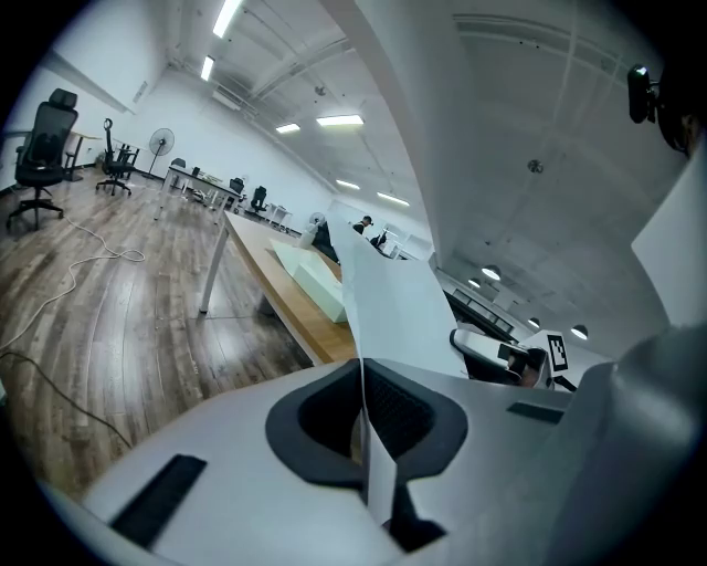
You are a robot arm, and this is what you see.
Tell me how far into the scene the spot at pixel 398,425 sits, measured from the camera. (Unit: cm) 6.7 cm
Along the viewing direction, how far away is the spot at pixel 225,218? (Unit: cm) 80.1 cm
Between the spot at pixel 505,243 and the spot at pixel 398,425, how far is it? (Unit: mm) 5276 mm
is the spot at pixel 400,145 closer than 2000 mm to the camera no
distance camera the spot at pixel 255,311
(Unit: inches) 58.0 in
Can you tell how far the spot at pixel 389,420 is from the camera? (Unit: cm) 7.3 cm
